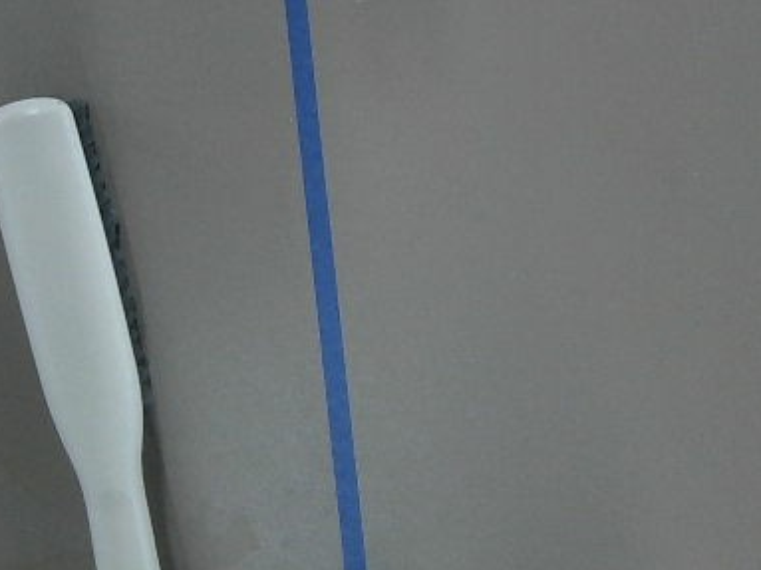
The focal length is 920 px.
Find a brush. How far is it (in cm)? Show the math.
Position in the image: (32, 147)
Edges: (40, 379), (135, 357)
Size in pixels = sqrt((135 - 40)^2 + (379 - 357)^2) = 98 px
Actual size ≈ 3.8 cm
Distance from the camera = focal length * actual size / size in pixels = 920 * 3.8 / 98 = 35.7 cm
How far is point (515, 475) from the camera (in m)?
0.417
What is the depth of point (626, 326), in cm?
41.7
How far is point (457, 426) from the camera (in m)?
0.416
